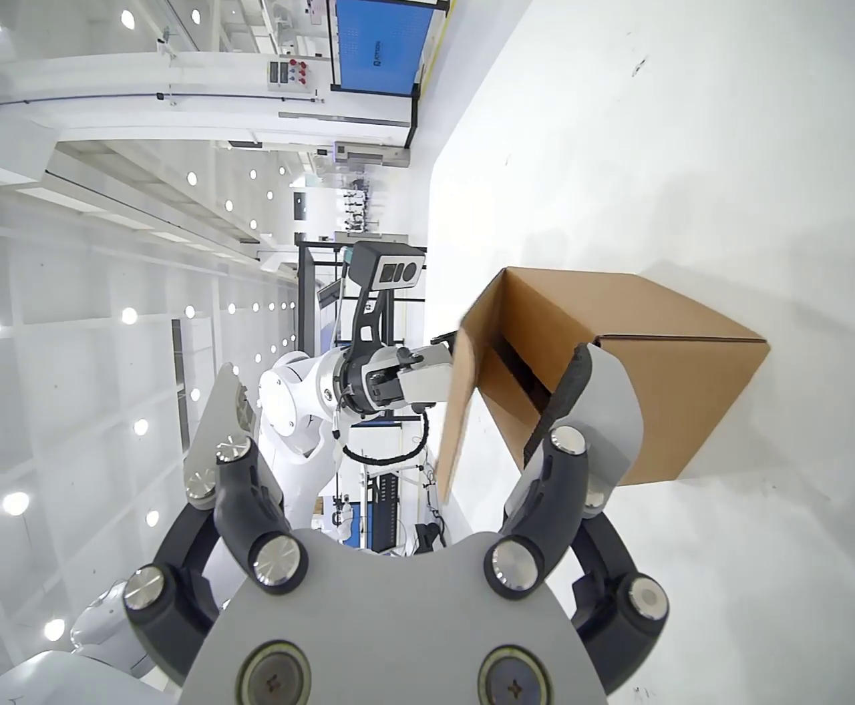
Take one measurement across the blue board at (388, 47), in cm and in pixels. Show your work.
Real size ≈ 69.4 cm
Endpoints: (339, 43), (421, 50)
Size in the image = √((421 − 339)² + (50 − 43)²) = 82 px
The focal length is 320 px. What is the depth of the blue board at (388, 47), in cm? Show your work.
Depth = focal length × real size / size in the image = 320 × 69.4 / 82 = 270.8 cm
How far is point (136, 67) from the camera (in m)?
2.553
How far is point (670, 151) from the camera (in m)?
0.153
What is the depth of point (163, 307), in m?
4.212
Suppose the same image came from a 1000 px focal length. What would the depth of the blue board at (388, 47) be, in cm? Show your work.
Depth = focal length × real size / size in the image = 1000 × 69.4 / 82 = 846.3 cm
